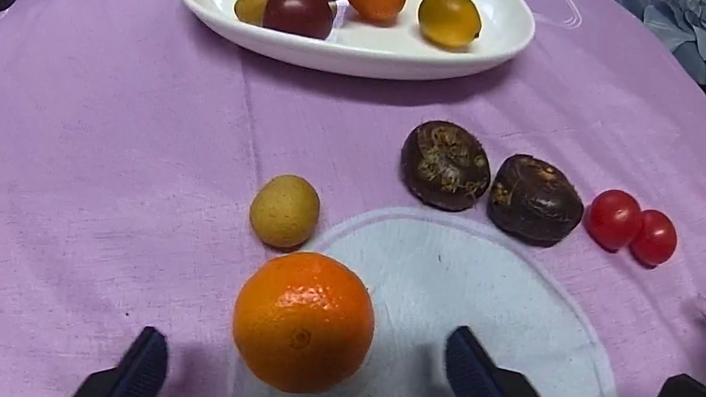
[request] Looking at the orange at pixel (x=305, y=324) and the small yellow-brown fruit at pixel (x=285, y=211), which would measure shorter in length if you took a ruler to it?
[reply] small yellow-brown fruit
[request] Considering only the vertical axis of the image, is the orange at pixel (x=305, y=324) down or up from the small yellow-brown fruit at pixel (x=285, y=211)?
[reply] down
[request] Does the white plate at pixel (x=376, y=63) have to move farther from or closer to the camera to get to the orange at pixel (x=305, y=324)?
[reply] closer
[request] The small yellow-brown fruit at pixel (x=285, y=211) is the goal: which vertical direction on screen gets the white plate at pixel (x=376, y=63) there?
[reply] down
